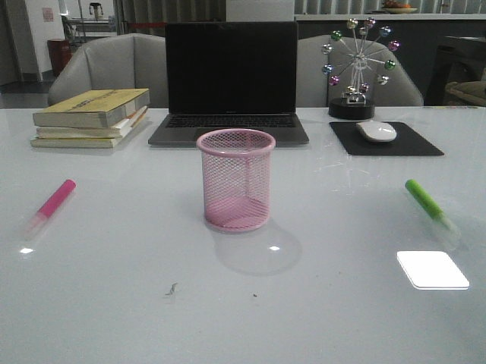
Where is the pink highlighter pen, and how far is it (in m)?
(66, 188), 0.512 m
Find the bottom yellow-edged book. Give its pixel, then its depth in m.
(54, 142), 0.696 m
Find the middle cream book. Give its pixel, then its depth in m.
(118, 130), 0.696 m
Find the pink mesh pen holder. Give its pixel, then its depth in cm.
(237, 161), 39.3 cm
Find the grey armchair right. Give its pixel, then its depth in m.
(329, 67), 1.144 m
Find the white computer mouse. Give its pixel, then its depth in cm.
(374, 130), 70.2 cm
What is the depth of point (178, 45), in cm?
85.6
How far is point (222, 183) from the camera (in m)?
0.407
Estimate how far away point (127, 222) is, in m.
0.457
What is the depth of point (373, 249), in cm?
40.3
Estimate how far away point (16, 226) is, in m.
0.450
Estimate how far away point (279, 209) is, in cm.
48.8
